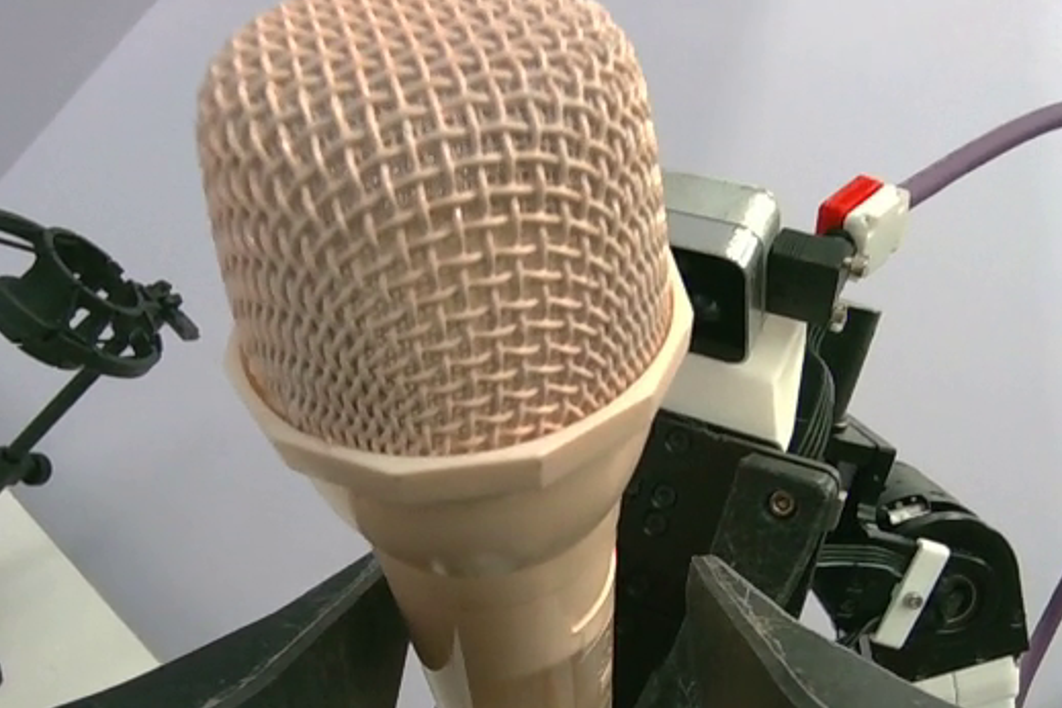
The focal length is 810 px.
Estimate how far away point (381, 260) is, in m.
0.063
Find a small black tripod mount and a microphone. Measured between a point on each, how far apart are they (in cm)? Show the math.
Small black tripod mount: pixel (74, 314), depth ≈ 35.9 cm
Microphone: pixel (428, 148), depth ≈ 6.1 cm
Difference across the image ≈ 21.9 cm
Depth difference = 35.9 − 6.1 = 29.8 cm
Total distance = √(difference across the image² + depth difference²) = √(21.9² + 29.8²) = 37.0 cm
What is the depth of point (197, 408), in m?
0.711
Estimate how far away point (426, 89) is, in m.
0.061
